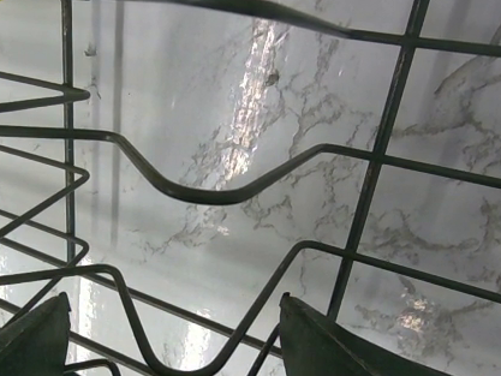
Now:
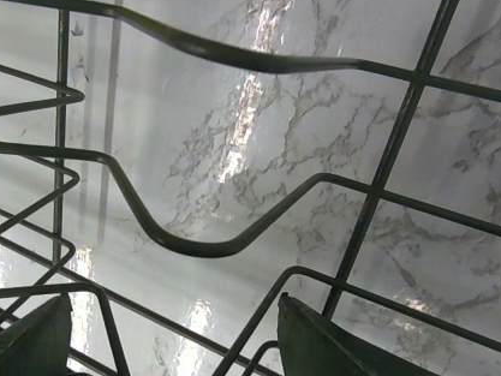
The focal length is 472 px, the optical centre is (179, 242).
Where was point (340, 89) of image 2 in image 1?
[341, 107]
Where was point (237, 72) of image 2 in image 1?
[244, 90]
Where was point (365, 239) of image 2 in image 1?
[366, 248]
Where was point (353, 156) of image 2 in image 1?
[354, 170]
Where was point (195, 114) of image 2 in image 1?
[203, 130]
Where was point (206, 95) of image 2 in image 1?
[213, 112]
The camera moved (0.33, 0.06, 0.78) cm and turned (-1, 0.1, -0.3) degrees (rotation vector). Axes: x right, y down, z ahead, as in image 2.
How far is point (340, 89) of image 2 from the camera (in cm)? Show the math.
In image 1: (341, 107)
Lens distortion: small
With the camera's turn undone = (341, 107) rotated by (1, -0.1, 0.3) degrees = (342, 99)
Parallax in y = 99 − 89 = 10 px
Pixels from centre = 99 − 242 = -143 px
Depth = (focal length × move down − pixels from centre × move ahead) ÷ parallax = (472 × 0.06 − (-143) × 0.78) ÷ 10 = (28.32 − (-111.54)) ÷ 10 = 139.86 ÷ 10 = 14.0 cm
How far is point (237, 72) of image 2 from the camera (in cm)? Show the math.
In image 1: (244, 90)
Lens distortion: small
With the camera's turn undone = (244, 90) rotated by (1, -0.1, 0.3) degrees = (244, 81)
Parallax in y = 81 − 72 = 9 px, too small to triangulate
Depth ≈ 15.2 cm
